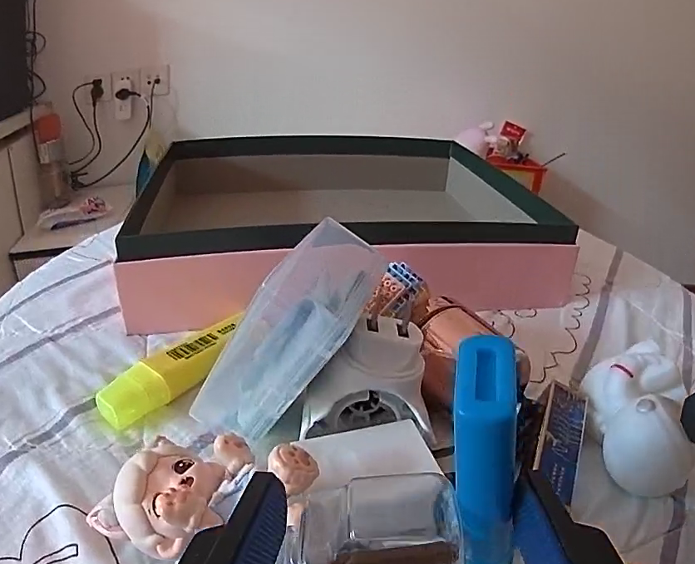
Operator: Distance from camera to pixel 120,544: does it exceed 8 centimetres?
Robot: Yes.
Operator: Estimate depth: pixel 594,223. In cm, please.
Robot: 173.9
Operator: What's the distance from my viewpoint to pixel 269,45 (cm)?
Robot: 131.7
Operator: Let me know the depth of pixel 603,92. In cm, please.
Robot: 151.1
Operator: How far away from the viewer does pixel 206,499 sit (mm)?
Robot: 144
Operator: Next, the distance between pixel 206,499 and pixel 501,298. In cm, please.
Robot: 23.0
